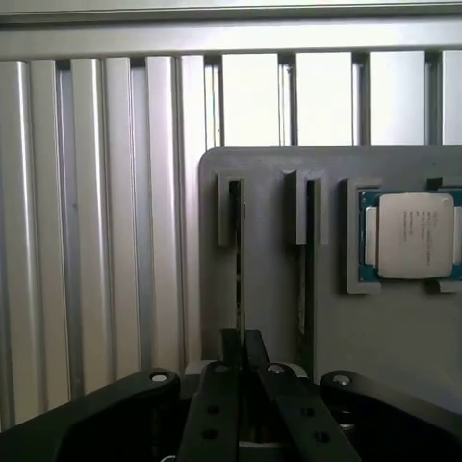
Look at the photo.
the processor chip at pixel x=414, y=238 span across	4 cm
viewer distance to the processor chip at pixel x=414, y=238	18 cm
